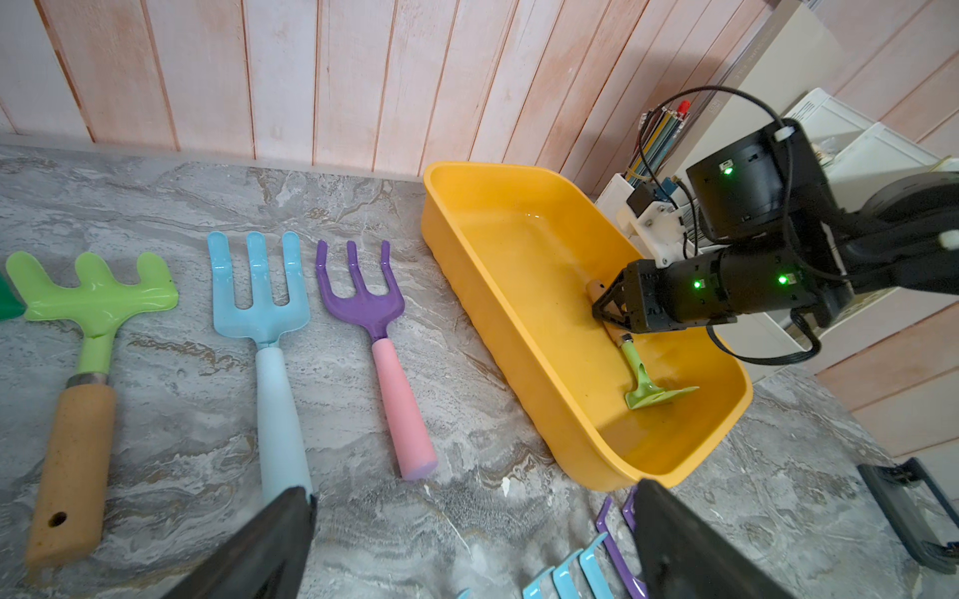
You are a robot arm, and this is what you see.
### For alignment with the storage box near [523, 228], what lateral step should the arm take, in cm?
right: 7.3

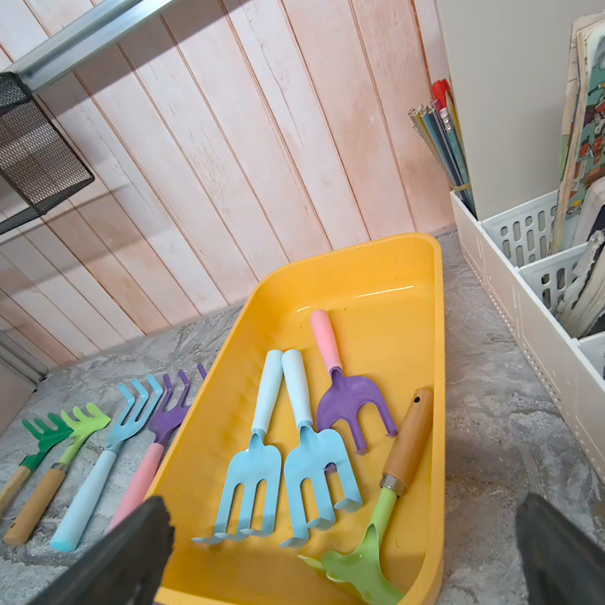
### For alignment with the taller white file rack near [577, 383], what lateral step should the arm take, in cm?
right: 14.9

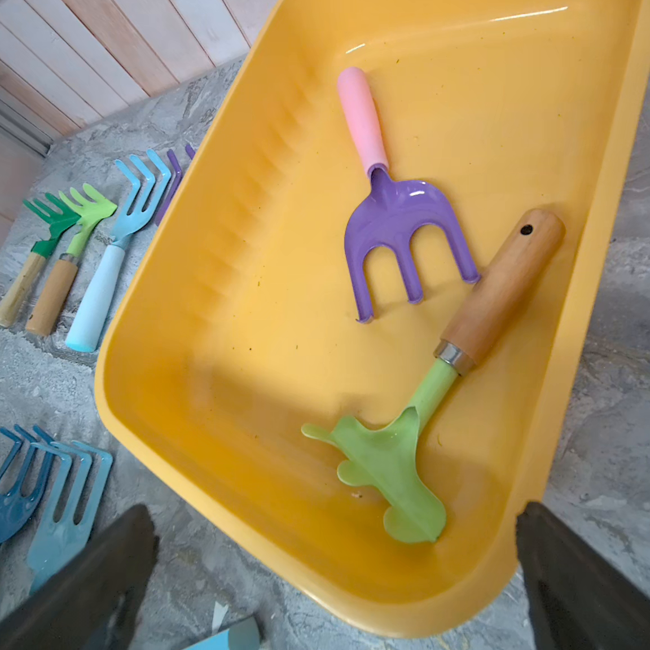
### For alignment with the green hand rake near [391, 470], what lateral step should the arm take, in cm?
right: 2.5

